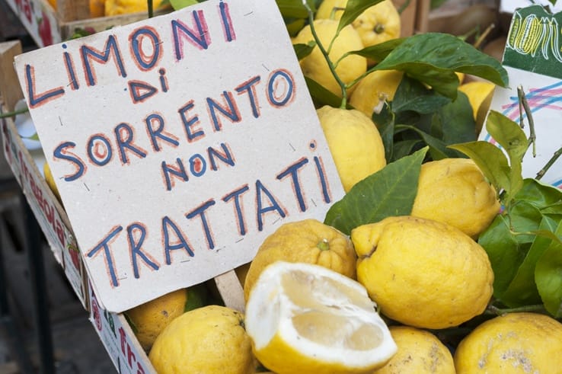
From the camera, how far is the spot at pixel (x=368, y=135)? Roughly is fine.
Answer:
Somewhere near 917 mm.
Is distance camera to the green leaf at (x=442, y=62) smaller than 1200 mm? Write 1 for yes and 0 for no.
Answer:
1
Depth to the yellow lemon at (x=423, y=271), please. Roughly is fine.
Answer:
734 mm.
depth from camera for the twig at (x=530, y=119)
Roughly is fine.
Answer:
828 mm or so.
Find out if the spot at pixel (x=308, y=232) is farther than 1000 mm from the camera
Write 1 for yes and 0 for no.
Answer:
0
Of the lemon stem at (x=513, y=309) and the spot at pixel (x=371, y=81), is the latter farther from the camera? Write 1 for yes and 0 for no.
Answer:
1
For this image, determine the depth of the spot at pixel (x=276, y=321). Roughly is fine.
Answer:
Its depth is about 671 mm.
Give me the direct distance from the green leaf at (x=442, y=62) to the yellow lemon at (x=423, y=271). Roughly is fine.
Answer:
Roughly 306 mm in a straight line.
